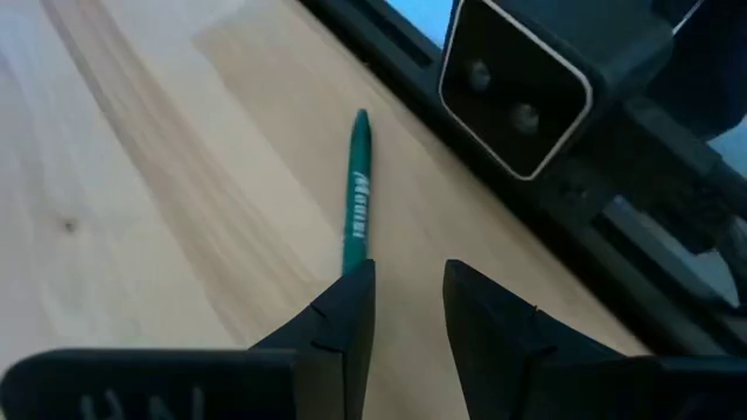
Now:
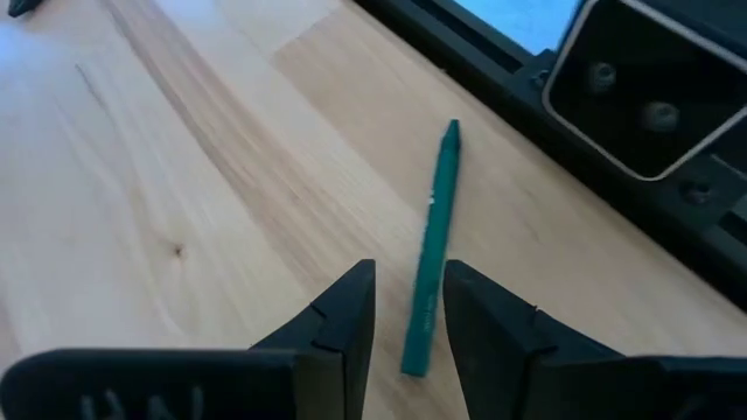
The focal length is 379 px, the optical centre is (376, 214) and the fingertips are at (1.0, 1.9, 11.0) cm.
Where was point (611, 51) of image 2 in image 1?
[483, 51]
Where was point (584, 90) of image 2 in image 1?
[468, 88]
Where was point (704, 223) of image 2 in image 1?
[579, 223]
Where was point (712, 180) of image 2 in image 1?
[585, 183]
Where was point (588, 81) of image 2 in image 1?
[470, 79]
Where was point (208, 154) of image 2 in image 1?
[115, 131]
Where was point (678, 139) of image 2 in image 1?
[542, 140]
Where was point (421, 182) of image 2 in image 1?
[329, 175]
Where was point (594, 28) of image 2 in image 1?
[468, 27]
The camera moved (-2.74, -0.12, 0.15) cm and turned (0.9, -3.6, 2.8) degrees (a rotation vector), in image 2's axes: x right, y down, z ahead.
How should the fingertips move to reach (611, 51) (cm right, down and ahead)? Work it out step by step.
Same point in image 1: (483, 51)
Lens distortion: small
Corrected for the turn = (483, 51) rotated by (-0.9, 3.6, -2.8) degrees = (500, 49)
Parallax in x = 500 - 611 = -111 px
Pixels from centre = 500 - 376 = 124 px
Depth = (focal length * move right - pixels from centre * move ahead) / parallax = (379 * (-2.74) - 124 * 0.15) / (-111) = (-1038.46 - 18.6) / (-111) = -1057.06 / (-111) = 9.5 cm
Right of the camera = (x - centre x) * depth / focal length = (611 - 376) * 9.5 / 379 = 5.9 cm
Down from the camera = (y - centre y) * depth / focal length = (51 - 214) * 9.5 / 379 = -4.1 cm
Offset = (right, down, depth) - fingertips = (5.9, -4.1, 9.5) - (1.0, 1.9, 11.0) = (4.9, -6.0, -1.5) cm
Would the fingertips close on that exact spot? no
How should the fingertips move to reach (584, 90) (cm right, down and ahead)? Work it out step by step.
Same point in image 1: (468, 88)
Lens distortion: small
Corrected for the turn = (468, 88) rotated by (-0.9, 3.6, -2.8) degrees = (487, 88)
Parallax in x = 487 - 584 = -97 px
Pixels from centre = 487 - 376 = 111 px
Depth = (focal length * move right - pixels from centre * move ahead) / parallax = (379 * (-2.74) - 111 * 0.15) / (-97) = (-1038.46 - 16.65) / (-97) = -1055.11 / (-97) = 10.9 cm
Right of the camera = (x - centre x) * depth / focal length = (584 - 376) * 10.9 / 379 = 6.0 cm
Down from the camera = (y - centre y) * depth / focal length = (90 - 214) * 10.9 / 379 = -3.6 cm
Offset = (right, down, depth) - fingertips = (6.0, -3.6, 10.9) - (1.0, 1.9, 11.0) = (5.0, -5.5, -0.1) cm
Would the fingertips close on that exact spot? no
